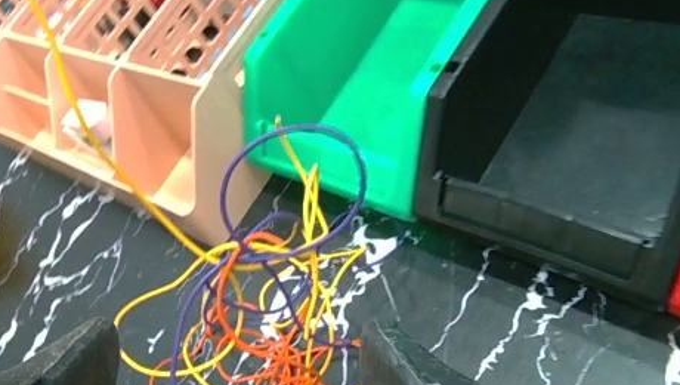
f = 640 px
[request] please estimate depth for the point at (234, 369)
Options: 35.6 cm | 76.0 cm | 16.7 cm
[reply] 35.6 cm
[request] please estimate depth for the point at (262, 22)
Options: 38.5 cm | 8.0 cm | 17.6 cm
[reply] 38.5 cm
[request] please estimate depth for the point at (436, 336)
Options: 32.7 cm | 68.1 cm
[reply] 32.7 cm
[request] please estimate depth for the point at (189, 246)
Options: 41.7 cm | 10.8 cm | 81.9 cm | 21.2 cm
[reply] 41.7 cm
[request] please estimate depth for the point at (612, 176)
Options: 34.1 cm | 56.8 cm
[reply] 34.1 cm
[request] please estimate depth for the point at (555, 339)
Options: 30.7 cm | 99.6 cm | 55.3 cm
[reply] 30.7 cm
